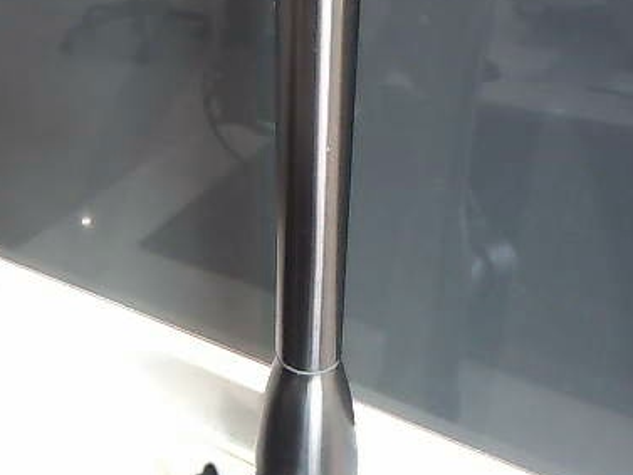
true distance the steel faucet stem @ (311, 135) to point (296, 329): 77 mm
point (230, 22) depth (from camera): 314 mm
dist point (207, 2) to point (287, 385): 160 mm
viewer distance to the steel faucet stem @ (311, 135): 230 mm
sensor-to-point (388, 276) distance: 340 mm
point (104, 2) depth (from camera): 341 mm
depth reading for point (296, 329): 272 mm
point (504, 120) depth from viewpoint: 281 mm
